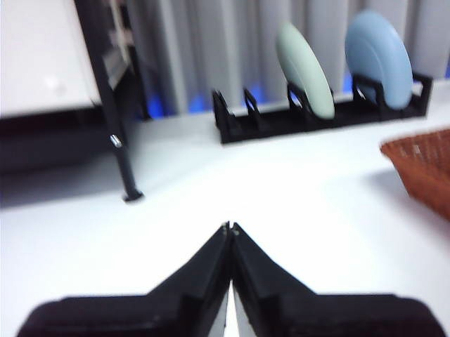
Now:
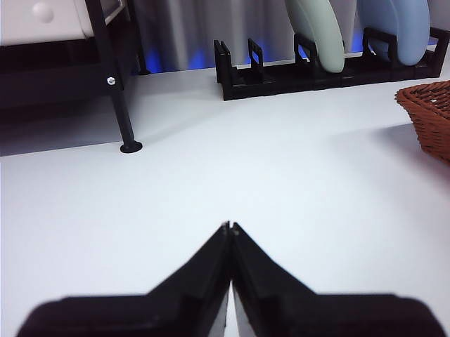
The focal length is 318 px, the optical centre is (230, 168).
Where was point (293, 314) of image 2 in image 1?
on the gripper
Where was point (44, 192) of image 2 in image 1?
[51, 245]
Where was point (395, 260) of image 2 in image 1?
hidden
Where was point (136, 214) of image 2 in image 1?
[137, 267]
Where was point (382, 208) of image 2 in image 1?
[371, 258]
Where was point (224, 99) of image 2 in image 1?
[222, 144]
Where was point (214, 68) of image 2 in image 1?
[213, 113]
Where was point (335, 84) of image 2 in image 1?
[327, 126]
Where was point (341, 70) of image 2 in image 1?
[331, 116]
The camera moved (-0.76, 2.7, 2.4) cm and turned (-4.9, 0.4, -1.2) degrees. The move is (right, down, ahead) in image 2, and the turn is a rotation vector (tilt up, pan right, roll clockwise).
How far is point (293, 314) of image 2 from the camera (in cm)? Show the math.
In image 1: it moves with the camera, so can't triangulate
Depth by eye ≈ 5.3 cm
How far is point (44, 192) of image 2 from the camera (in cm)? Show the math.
In image 1: (51, 245)
Lens distortion: small
With the camera's turn undone = (51, 245) rotated by (4.9, -0.4, 1.2) degrees = (50, 213)
Shift in y = 213 − 192 = 21 px
Pixels from centre = 213 − 168 = 45 px
Depth = (focal length × move down − pixels from centre × move ahead) ÷ shift = (318 × 2.7 − 45 × 2.4) ÷ 21 = (858.6 − 108) ÷ 21 = 750.6 ÷ 21 = 35.7 cm
